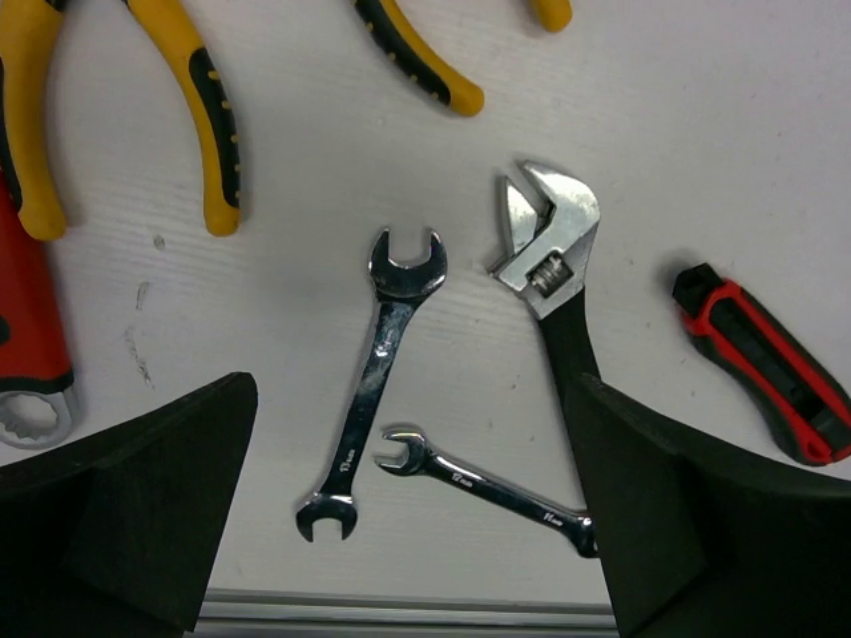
Is the yellow-handled long-nose pliers at (28,178) less than 9 centimetres away from the gripper tips or not? (Y/N)

N

Along the tool's pointing axis, how far past the tip is the silver open-ended wrench at (403,286)? Tell me briefly.

6.1 centimetres.

Does the red-and-black utility knife at (805,406) appear on the left or right relative to the tool tip? Tell me briefly.

right

Distance the end effector must still advance to draw level with the smaller wrench at (420,459)? Tell me briefly.

Something like 2.2 centimetres.

Camera distance of the red-and-black utility knife at (805,406)? Tell me briefly.

Depth: 25.1 centimetres.

